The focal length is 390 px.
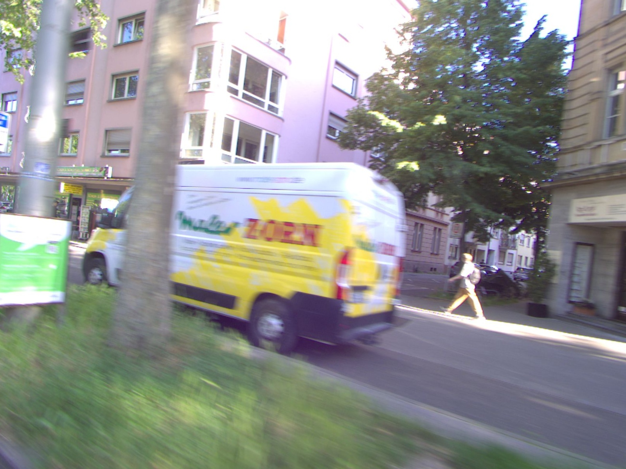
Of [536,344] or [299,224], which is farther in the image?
[536,344]

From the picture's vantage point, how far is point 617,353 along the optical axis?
8408 millimetres

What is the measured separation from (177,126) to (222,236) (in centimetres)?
208

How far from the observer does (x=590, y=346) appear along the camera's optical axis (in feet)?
29.2

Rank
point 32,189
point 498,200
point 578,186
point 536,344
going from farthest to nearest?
point 498,200 > point 578,186 > point 536,344 > point 32,189

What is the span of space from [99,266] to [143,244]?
420cm

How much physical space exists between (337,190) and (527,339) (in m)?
6.74

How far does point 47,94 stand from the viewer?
12.6 feet

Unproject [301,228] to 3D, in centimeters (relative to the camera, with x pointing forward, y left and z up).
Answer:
(477, 15, 7)

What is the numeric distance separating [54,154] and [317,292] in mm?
3160

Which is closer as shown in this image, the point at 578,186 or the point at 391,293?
the point at 391,293

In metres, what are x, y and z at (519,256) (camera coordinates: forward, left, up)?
(53.10, -27.76, -2.94)

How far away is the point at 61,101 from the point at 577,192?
1354cm

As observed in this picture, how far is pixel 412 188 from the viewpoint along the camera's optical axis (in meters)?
15.8

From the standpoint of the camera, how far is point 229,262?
528 centimetres

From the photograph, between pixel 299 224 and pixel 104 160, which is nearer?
pixel 299 224

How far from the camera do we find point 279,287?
4.82 m

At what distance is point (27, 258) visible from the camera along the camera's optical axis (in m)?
3.83

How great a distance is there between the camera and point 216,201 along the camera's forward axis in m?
5.57

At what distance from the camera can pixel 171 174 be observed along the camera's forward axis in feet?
11.7

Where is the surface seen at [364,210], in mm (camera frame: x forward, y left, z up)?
(4829, -627, 279)

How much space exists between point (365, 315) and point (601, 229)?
11.2 meters

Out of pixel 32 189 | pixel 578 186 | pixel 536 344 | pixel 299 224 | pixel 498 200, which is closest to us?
pixel 32 189
